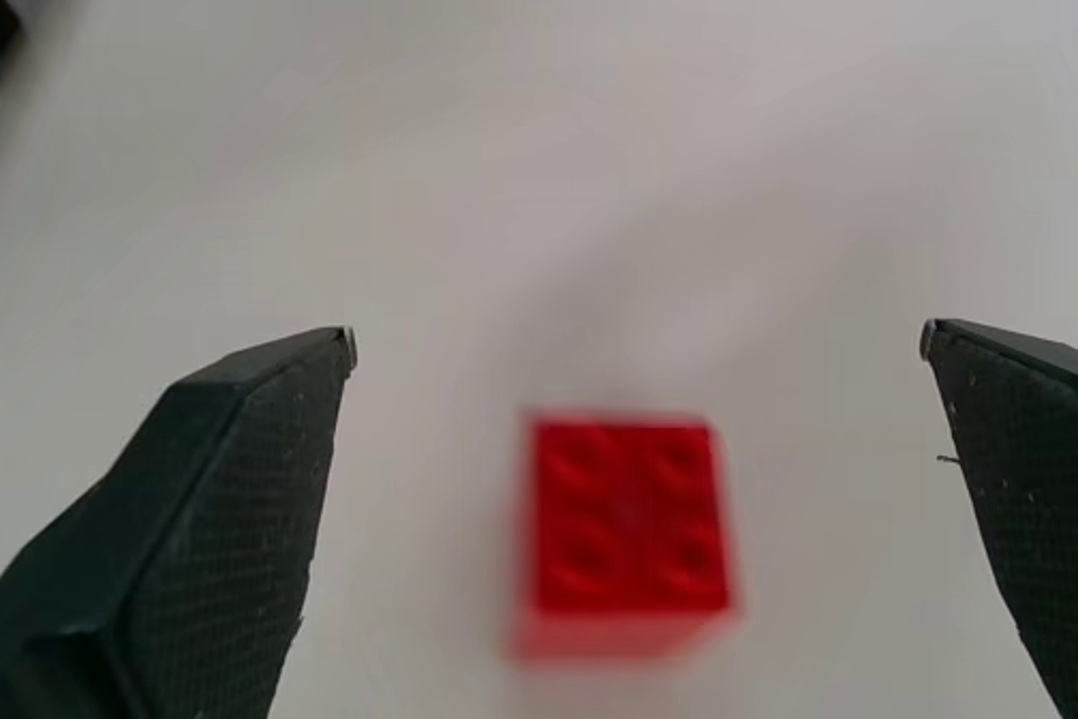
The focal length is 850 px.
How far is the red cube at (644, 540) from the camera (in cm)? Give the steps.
True span ~ 3.3 cm
Endpoints: (517, 536), (731, 543)
Span in the image = sqrt((731 - 517)**2 + (543 - 536)**2) = 214 px
Depth = focal length * true span / span in the image = 850 * 3.3 / 214 = 13.1 cm
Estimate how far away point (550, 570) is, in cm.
12.3
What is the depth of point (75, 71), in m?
0.215
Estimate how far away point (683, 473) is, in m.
0.135
